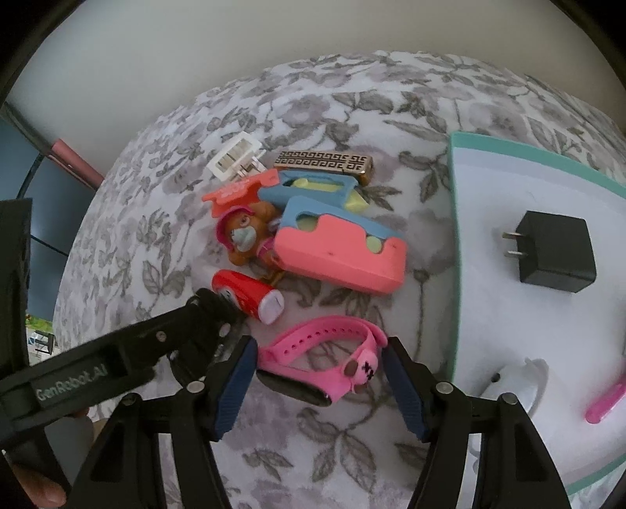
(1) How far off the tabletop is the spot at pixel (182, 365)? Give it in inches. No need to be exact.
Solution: 1
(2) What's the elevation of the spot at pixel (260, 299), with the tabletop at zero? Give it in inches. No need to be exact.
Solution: 1
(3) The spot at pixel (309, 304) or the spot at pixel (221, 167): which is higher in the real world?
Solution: spot at pixel (221, 167)
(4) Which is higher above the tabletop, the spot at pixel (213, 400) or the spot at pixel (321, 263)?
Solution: spot at pixel (213, 400)
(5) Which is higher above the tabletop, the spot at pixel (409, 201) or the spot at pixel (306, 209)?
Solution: spot at pixel (306, 209)
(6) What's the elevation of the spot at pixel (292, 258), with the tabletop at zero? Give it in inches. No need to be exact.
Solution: 2
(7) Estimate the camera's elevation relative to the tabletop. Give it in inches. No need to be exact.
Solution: 5
